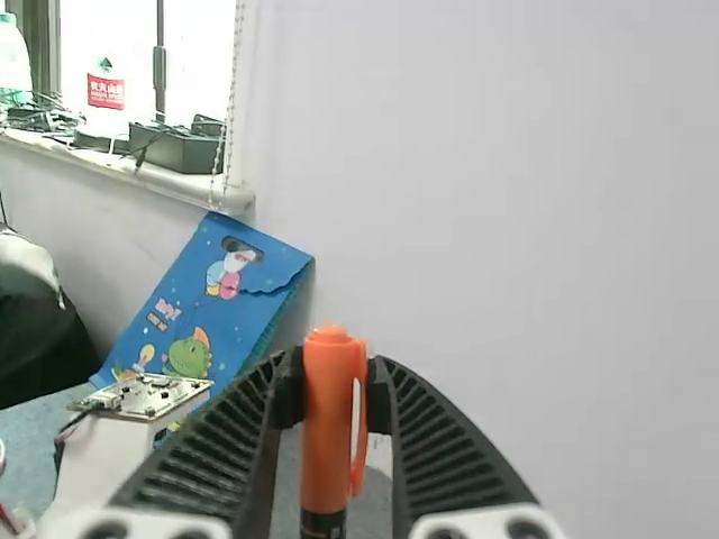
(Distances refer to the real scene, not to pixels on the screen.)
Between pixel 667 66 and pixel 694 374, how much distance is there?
23.0cm

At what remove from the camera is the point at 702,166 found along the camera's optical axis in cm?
36.9

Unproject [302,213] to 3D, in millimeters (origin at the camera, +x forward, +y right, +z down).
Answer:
(616, -61, -62)

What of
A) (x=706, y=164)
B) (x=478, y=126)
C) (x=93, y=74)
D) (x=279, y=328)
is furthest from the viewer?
(x=93, y=74)

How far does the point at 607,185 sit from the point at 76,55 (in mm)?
1232

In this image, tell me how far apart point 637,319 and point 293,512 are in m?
0.361

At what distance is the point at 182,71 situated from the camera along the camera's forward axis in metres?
0.931

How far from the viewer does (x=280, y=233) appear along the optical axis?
2.116 feet

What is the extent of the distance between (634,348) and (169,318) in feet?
1.822

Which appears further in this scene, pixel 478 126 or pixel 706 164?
pixel 478 126

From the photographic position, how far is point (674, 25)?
1.210ft

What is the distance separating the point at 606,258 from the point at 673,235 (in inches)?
1.94

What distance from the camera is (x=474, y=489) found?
3.31 inches

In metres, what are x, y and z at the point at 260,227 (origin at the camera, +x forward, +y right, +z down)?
(0.669, -0.123, -0.049)

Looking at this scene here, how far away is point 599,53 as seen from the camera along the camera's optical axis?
1.319ft

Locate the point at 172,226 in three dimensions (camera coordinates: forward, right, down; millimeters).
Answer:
(773, -274, -59)

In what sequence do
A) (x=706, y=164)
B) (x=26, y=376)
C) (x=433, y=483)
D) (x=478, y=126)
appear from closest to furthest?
(x=433, y=483) → (x=706, y=164) → (x=478, y=126) → (x=26, y=376)

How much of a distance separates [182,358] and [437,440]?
61.8cm

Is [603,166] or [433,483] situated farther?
[603,166]

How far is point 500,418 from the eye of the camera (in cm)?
48.0

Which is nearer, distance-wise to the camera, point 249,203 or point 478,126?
point 478,126

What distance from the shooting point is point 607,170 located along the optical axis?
40.8 cm

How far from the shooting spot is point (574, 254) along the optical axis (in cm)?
42.4
